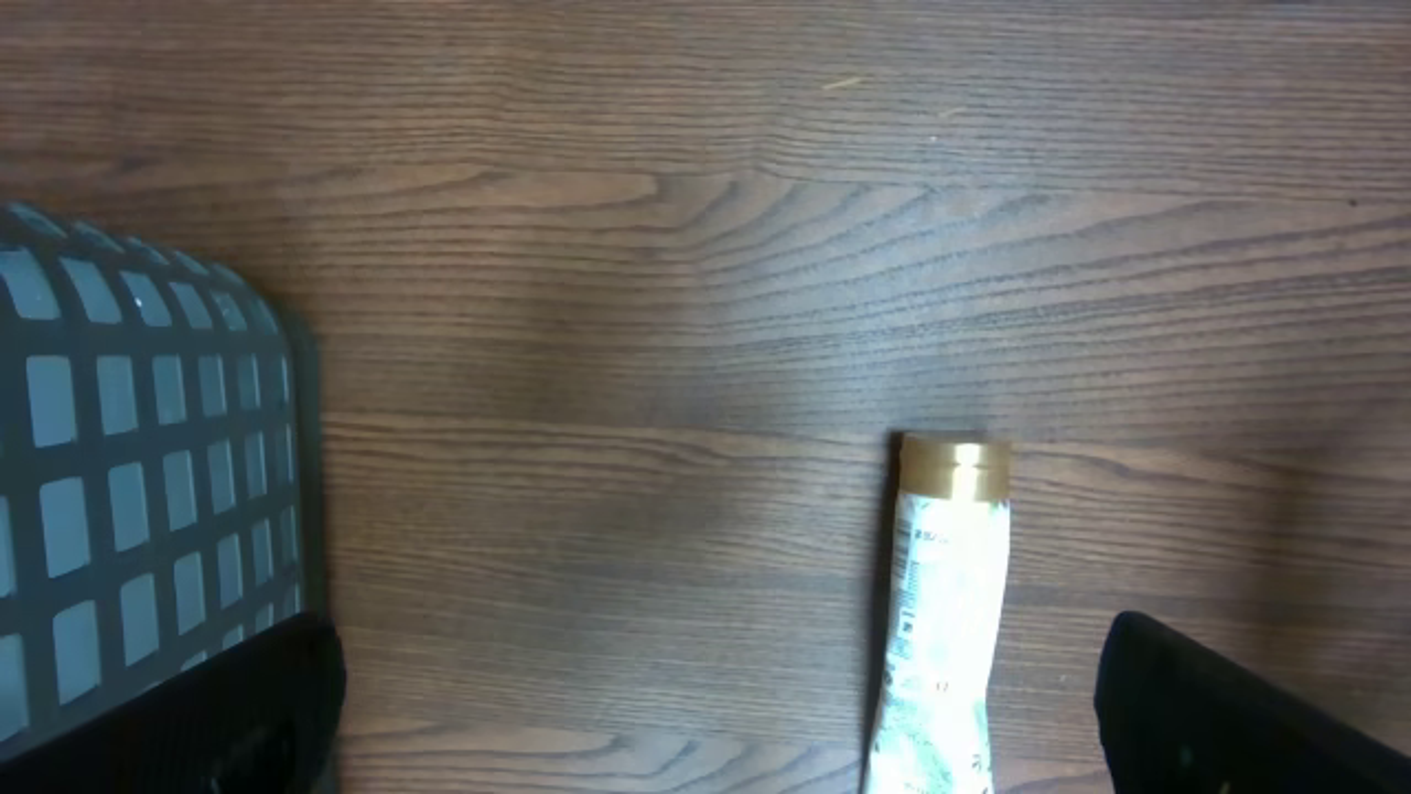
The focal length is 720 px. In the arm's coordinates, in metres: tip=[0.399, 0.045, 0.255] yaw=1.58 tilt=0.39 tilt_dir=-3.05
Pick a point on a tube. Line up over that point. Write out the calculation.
Tube: pixel (929, 757)
Spot straight below the gripper: (724, 432)
Error right in the picture ~ 0.098 m
Error up in the picture ~ -0.145 m
Picture right, in the arm's axes = (cos(yaw), sin(yaw)) = (cos(1.58), sin(1.58)) = (-0.009, 1.000)
Picture up, in the arm's axes = (-sin(yaw), cos(yaw)) = (-1.000, -0.009)
Move = error right * picture right + error up * picture up = 0.098 * (-0.009, 1.000) + (-0.145) * (-1.000, -0.009) = (0.144, 0.099) m
New position = tip + move = (0.399, 0.045) + (0.144, 0.099) = (0.543, 0.144) m
Length of the move = sqrt(0.144**2 + 0.099**2) = 0.175 m
Lined up to begin with (within 0.02 m)? 0.175 >= 0.02, so no
